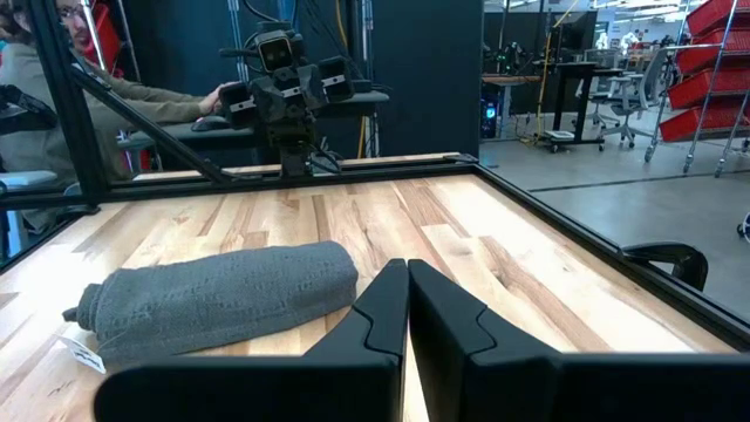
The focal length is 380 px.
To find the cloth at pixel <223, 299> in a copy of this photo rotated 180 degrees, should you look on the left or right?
right
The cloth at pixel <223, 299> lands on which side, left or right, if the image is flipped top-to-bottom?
left
